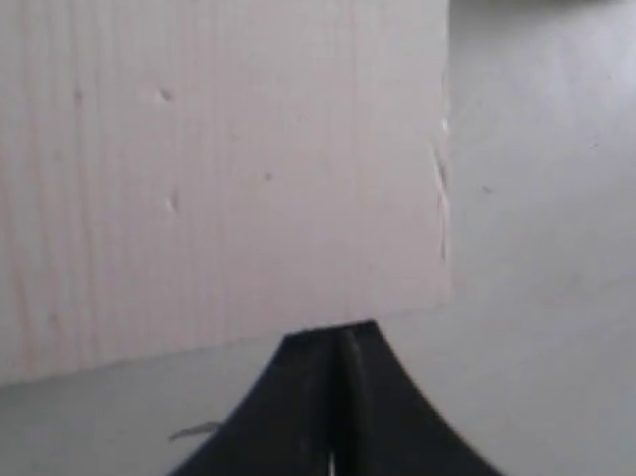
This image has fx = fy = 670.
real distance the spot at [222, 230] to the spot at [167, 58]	2.4 cm
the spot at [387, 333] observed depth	21.2 cm
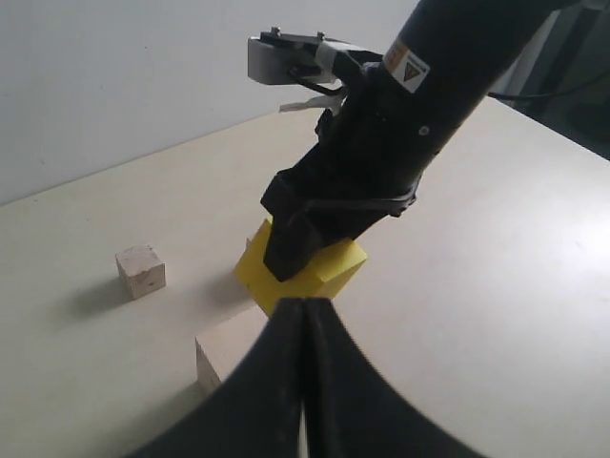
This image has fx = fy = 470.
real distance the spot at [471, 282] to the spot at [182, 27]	50.2 cm
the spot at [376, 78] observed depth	27.0 cm
